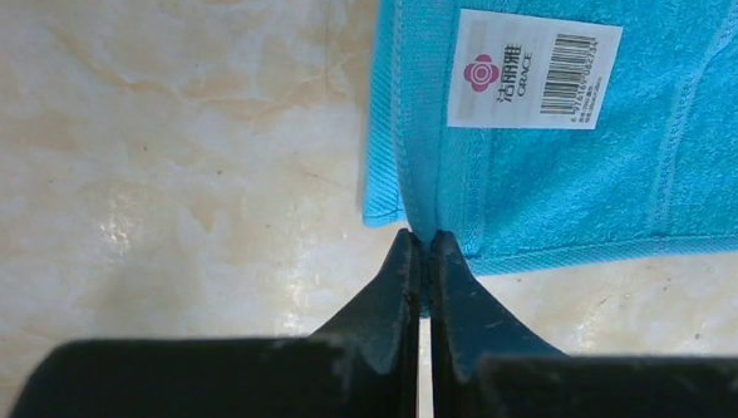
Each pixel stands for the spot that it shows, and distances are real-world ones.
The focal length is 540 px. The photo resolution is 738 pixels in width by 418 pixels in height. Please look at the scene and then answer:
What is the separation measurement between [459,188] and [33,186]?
0.15 metres

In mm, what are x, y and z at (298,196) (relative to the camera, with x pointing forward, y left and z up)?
(205, 26, 5)

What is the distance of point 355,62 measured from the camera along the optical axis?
173mm

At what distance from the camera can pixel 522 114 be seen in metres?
0.16

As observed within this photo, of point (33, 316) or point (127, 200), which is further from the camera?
point (33, 316)

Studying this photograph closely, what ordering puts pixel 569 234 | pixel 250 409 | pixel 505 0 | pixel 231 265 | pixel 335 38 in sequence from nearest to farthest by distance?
pixel 250 409 → pixel 505 0 → pixel 335 38 → pixel 569 234 → pixel 231 265

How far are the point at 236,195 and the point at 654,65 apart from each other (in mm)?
150

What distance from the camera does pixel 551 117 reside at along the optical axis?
165mm

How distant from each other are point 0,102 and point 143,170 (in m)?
0.04

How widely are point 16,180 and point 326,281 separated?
0.380 feet

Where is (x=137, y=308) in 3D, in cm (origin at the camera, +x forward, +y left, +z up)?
(23.8, 9.5, -4.0)

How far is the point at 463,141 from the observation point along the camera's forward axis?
162 mm

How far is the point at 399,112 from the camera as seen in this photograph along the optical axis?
5.96 inches

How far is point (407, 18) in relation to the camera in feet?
0.46

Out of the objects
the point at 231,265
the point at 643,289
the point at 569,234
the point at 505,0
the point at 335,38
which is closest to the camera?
the point at 505,0

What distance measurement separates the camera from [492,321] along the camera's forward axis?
0.09 metres

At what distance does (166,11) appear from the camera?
162 mm

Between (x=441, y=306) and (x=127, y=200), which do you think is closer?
(x=441, y=306)

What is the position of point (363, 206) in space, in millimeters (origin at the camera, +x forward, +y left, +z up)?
(209, 2, 1)

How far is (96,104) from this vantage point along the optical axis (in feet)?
0.59

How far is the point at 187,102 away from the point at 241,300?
0.09 metres

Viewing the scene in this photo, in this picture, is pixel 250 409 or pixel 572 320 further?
pixel 572 320

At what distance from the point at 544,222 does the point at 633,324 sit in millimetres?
117
